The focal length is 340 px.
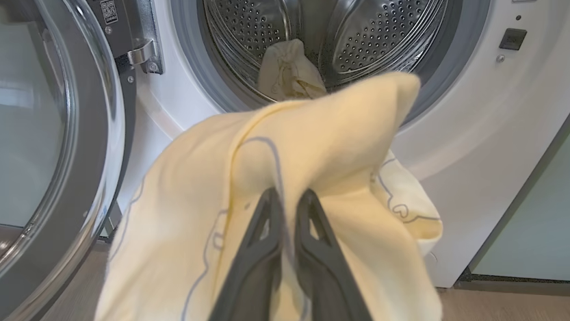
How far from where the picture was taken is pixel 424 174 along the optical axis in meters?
0.454

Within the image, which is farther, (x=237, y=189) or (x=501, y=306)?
(x=501, y=306)

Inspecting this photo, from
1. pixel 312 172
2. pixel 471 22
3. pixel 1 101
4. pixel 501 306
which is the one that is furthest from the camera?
pixel 501 306

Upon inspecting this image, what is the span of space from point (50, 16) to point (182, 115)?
0.233 m

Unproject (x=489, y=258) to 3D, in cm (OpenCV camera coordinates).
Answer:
(34.6, 16.6, 55.7)

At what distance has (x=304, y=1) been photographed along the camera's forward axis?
0.652 meters

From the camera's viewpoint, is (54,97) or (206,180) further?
(54,97)

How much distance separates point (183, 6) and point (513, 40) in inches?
14.00

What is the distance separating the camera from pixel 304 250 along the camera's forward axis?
7.7cm

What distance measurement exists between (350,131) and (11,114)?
29.9 cm

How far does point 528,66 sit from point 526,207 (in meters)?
0.228

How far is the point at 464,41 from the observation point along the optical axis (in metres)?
0.349

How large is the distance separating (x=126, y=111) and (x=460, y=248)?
0.536m

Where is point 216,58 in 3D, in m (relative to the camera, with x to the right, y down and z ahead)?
(-0.086, -0.127, 0.417)

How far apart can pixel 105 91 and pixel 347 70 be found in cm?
55.0

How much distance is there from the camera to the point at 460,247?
1.788 feet

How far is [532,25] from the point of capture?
0.331m

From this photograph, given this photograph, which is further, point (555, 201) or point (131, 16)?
point (555, 201)

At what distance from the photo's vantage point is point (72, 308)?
60.6cm

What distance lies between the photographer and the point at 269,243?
7.8 centimetres

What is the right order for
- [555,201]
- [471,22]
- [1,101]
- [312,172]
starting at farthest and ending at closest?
[555,201], [471,22], [1,101], [312,172]

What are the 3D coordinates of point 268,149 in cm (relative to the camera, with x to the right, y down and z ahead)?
(-0.5, -0.3, 10.0)

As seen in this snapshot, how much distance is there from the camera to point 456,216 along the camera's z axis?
0.498m
